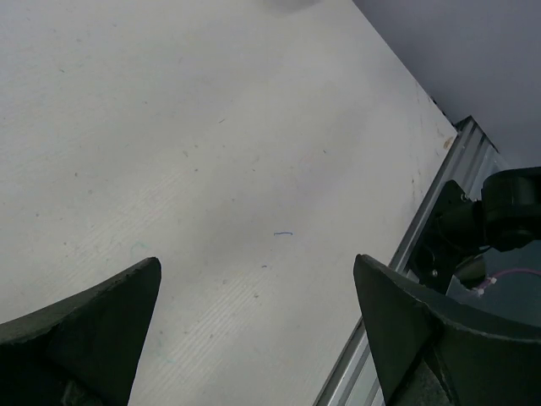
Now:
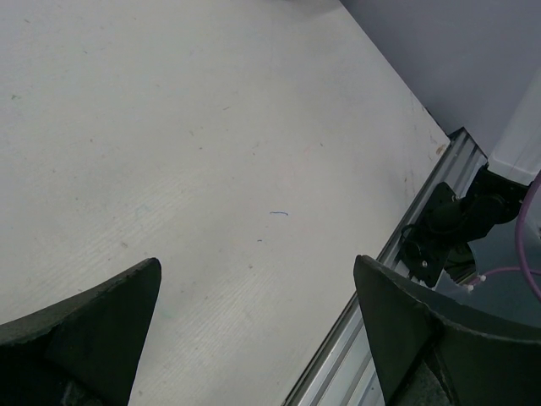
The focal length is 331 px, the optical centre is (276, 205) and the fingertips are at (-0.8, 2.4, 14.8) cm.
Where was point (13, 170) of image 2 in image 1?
out of view
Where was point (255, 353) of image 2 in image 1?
[265, 388]
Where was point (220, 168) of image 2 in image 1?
[218, 190]
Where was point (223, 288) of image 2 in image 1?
[228, 323]
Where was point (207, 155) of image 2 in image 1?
[204, 177]
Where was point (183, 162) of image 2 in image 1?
[178, 188]
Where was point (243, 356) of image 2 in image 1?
[253, 393]
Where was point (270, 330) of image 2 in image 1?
[278, 362]
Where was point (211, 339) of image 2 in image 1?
[219, 380]
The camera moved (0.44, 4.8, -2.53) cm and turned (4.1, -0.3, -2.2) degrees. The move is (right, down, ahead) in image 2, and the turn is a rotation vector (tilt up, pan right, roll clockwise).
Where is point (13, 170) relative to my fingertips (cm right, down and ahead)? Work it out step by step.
In image 1: out of view, so can't triangulate
Depth by eye ~ 27.0 cm
Right of the camera ~ -21.7 cm
Down from the camera ~ -2.9 cm
From the fingertips = (right, down, depth) - fingertips = (-21.7, -2.9, 27.0) - (-0.8, 2.4, 14.8) = (-20.9, -5.3, 12.2) cm
Between the fingers? no
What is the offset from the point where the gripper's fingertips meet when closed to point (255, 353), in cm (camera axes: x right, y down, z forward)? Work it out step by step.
In image 1: (265, 388)
Lens distortion: small
With the camera's turn undone = (265, 388) rotated by (-4.1, 0.3, 2.2) degrees = (258, 420)
Disparity in y = 420 - 353 = 67 px
Pixels from centre = 420 - 205 = 215 px
Depth = (focal length * move down - pixels from centre * move ahead) / disparity = (331 * 4.8 - 215 * (-2.53)) / 67 = (1588.8 - (-543.95)) / 67 = 2132.75 / 67 = 31.8 cm
Right of the camera = (x - centre x) * depth / focal length = (255 - 276) * 31.8 / 331 = -2.0 cm
Down from the camera = (y - centre y) * depth / focal length = (353 - 205) * 31.8 / 331 = 14.2 cm
From the fingertips = (right, down, depth) - fingertips = (-2.0, 14.2, 31.8) - (-0.8, 2.4, 14.8) = (-1.2, 11.8, 17.0) cm
Between the fingers? no
